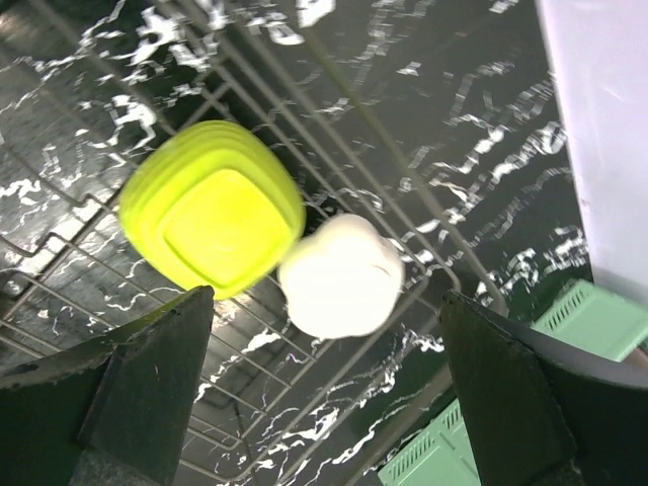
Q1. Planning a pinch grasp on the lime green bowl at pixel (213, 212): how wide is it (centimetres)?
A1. 9.4 cm, roughly.

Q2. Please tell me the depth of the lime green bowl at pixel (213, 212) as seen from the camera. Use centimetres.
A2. Around 21.1 cm.

